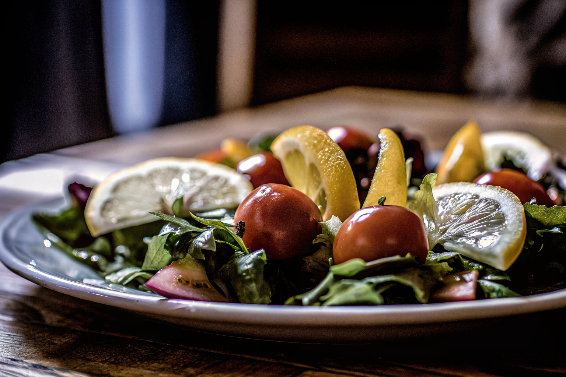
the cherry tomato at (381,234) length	0.03 m
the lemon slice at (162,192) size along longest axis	0.06 m
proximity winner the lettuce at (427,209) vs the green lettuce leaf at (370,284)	the green lettuce leaf
